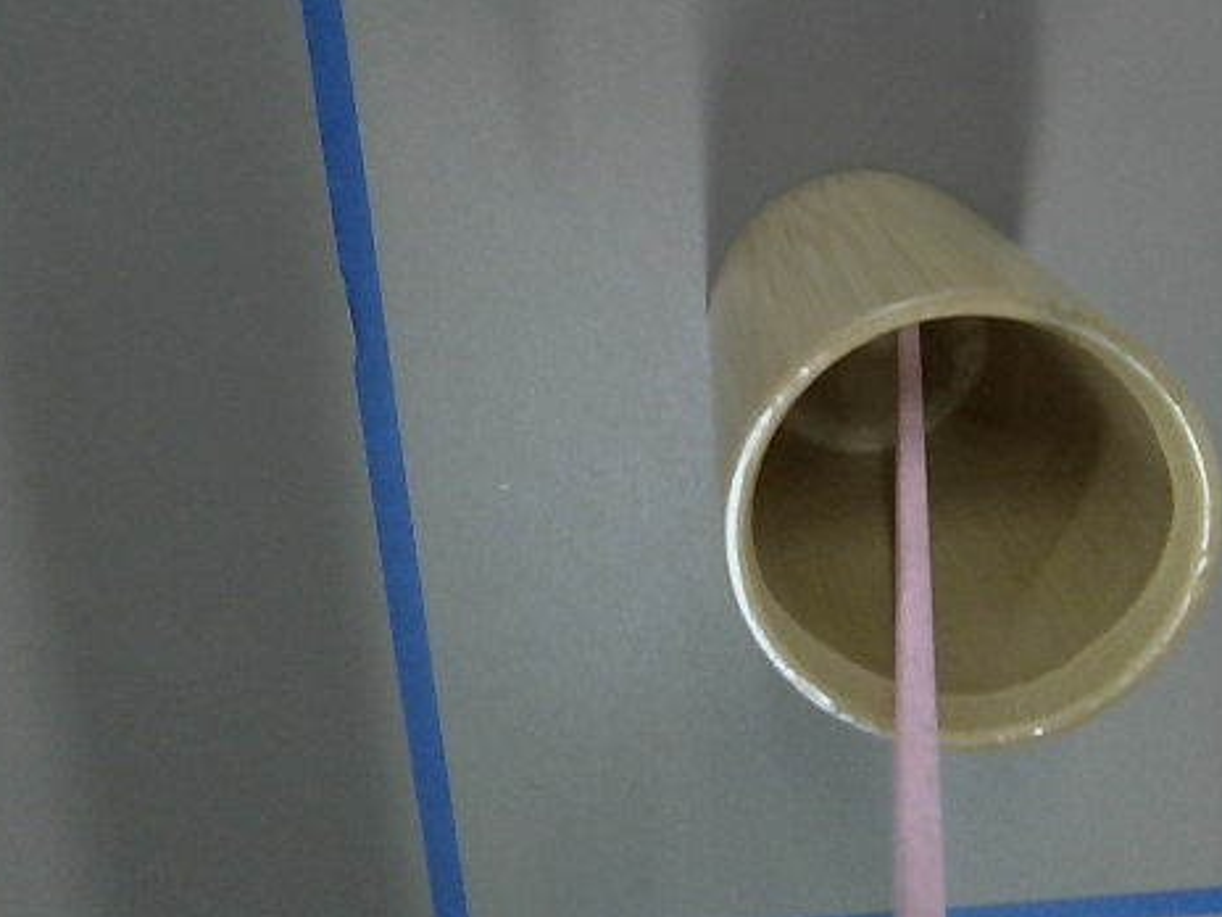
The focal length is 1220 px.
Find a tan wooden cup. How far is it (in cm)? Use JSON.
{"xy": [1031, 646], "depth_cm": 20.4}
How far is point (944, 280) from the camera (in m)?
0.187
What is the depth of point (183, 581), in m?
0.338
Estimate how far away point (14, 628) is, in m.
0.340
